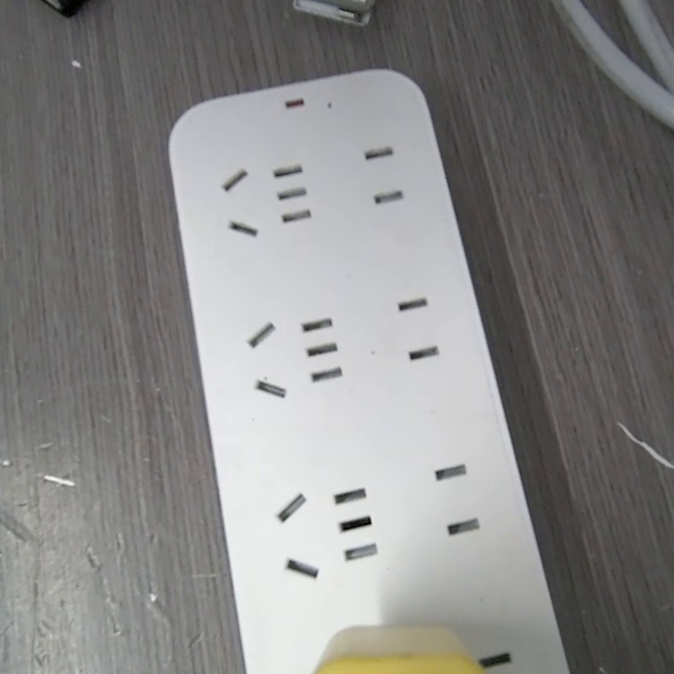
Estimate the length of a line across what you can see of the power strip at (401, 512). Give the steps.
Real size ≈ 7.1 cm
Edges: (229, 556), (520, 483)
Size in pixels = sqrt((520 - 229)^2 + (556 - 483)^2) = 300 px
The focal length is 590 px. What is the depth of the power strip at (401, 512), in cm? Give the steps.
Depth = focal length * real size / size in pixels = 590 * 7.1 / 300 = 14.0 cm
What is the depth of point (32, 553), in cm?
16.4
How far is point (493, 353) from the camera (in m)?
0.177
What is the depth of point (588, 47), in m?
0.183
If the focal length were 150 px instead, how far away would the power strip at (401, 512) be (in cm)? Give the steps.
Depth = focal length * real size / size in pixels = 150 * 7.1 / 300 = 3.5 cm
